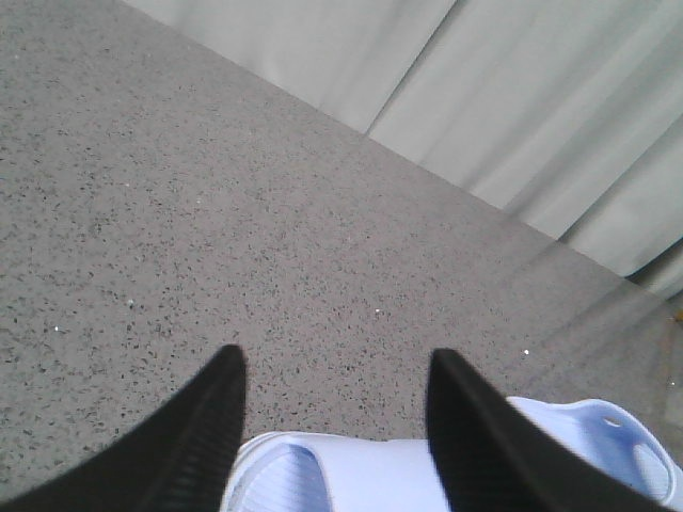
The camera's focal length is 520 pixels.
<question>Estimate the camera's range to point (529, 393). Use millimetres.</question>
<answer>485 millimetres</answer>
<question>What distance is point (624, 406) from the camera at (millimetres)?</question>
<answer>581 millimetres</answer>
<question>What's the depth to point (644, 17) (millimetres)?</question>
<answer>648 millimetres</answer>
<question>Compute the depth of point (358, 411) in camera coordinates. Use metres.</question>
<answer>0.343 metres</answer>
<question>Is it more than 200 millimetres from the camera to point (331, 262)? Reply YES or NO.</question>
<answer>YES</answer>
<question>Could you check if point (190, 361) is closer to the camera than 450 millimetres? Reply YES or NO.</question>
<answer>YES</answer>
